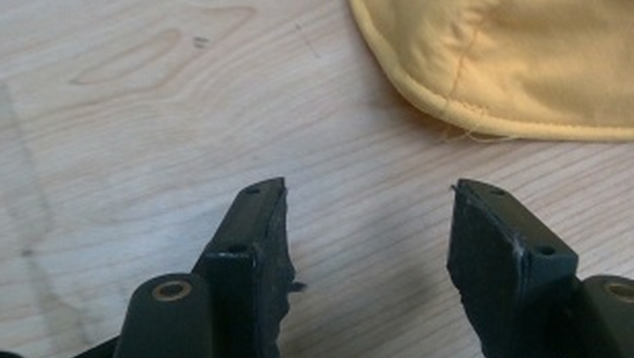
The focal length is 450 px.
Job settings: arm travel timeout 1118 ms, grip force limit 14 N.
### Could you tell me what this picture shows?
Two dark gripper fingers are held open over a pale wood-grain surface, with part of a yellow fabric item at the upper right.

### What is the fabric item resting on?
A pale wood-grain surface

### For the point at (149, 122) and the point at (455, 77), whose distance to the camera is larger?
The point at (149, 122).

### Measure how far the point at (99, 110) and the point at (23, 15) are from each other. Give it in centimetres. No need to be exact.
5 centimetres.

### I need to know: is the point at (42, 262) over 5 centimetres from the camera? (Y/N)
Y.

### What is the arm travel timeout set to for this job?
1118 ms

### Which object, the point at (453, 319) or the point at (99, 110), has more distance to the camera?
The point at (99, 110).

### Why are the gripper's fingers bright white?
They aren't white; the gripper's fingers are dark, close to black.

